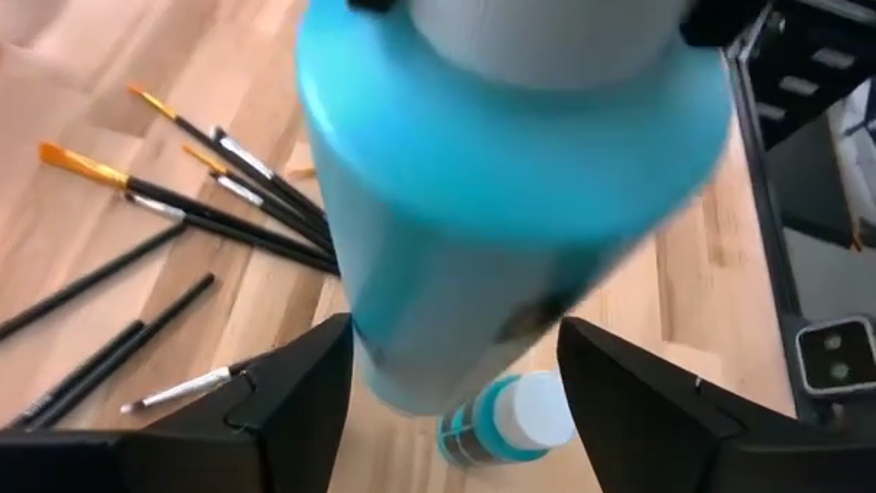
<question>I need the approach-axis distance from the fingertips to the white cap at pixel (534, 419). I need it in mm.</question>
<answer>40 mm</answer>
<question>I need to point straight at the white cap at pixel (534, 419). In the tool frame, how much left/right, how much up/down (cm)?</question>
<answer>3.1 cm right, 5.3 cm down</answer>
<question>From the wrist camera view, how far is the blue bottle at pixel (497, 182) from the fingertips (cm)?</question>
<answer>6.8 cm</answer>
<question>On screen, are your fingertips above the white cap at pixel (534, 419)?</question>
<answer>yes</answer>
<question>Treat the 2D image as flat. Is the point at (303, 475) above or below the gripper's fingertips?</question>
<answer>below</answer>
